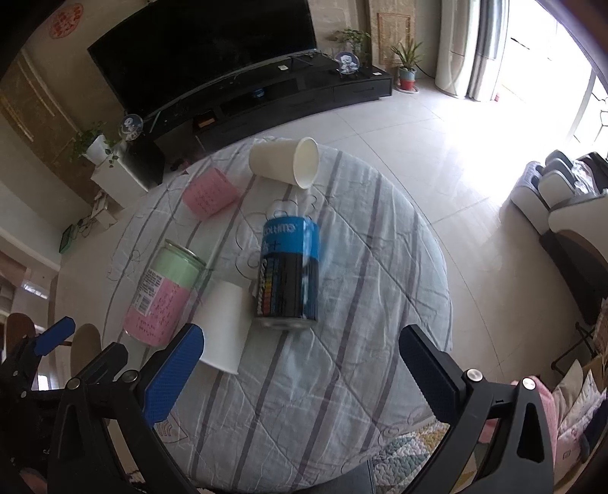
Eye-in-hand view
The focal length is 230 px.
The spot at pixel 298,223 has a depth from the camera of 24 centimeters.
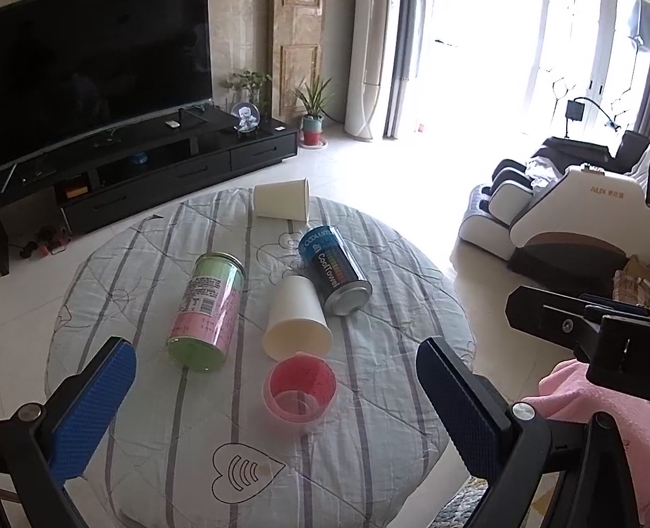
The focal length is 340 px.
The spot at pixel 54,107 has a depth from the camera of 114 centimeters.
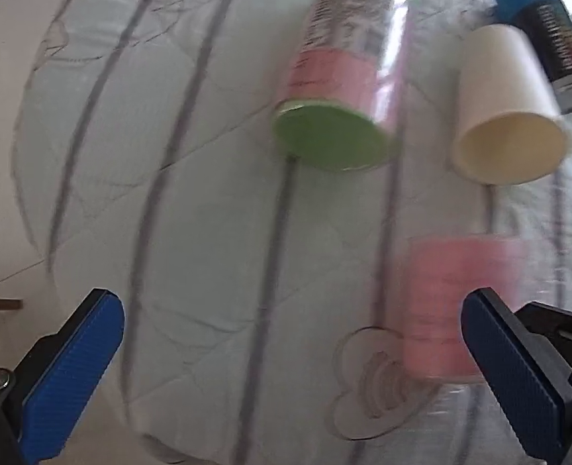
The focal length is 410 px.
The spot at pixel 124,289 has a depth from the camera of 21 centimeters.
